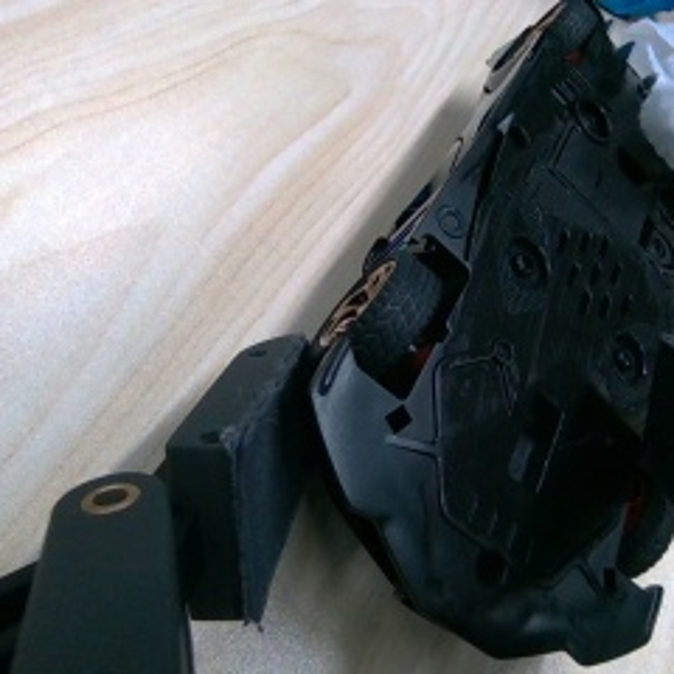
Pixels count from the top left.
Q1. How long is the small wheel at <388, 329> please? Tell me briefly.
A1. Looks like 0.7 in.

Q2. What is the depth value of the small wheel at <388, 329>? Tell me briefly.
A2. 3.3 in or so.

